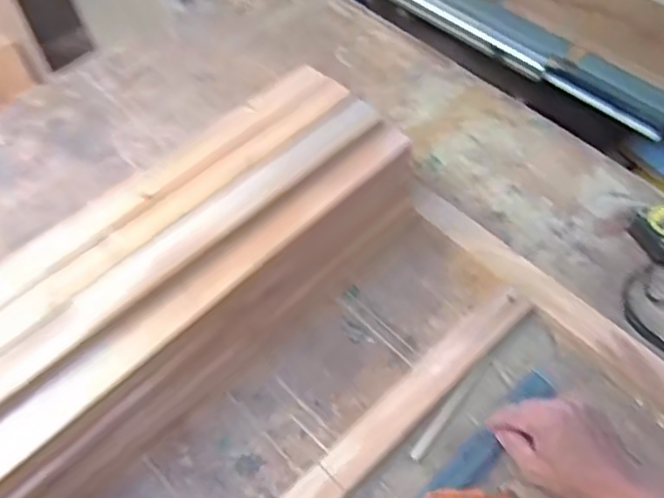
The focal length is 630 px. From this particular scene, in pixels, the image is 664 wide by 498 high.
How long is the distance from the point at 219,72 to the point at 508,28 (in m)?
0.472

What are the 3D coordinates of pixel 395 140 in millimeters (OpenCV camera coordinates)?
(73, -126, 734)

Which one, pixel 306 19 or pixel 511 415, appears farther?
pixel 306 19

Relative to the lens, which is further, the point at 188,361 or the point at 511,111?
the point at 511,111

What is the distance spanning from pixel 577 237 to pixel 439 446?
0.333 metres

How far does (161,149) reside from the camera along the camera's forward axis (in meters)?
0.917

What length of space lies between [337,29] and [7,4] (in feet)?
3.832

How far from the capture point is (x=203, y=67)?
0.999 meters

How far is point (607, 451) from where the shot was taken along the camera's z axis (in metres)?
0.542

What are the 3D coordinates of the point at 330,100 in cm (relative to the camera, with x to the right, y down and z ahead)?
(-0.1, -16.8, 71.4)

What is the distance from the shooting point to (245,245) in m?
0.679

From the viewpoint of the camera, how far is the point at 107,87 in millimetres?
976

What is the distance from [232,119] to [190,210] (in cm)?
12.9

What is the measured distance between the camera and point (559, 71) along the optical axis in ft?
3.218

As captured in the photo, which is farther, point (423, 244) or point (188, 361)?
point (423, 244)

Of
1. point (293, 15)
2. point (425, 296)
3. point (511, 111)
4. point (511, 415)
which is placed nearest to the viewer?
point (511, 415)

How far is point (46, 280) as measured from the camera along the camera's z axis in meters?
0.607

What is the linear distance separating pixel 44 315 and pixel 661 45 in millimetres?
869

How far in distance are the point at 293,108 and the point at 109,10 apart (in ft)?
5.355

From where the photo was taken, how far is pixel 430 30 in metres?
1.141

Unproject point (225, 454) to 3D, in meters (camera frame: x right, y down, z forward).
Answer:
(-0.109, 0.211, 0.651)

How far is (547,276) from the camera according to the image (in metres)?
0.753

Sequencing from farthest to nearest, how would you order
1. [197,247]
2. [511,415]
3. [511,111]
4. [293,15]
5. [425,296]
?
[293,15] > [511,111] > [425,296] > [197,247] > [511,415]
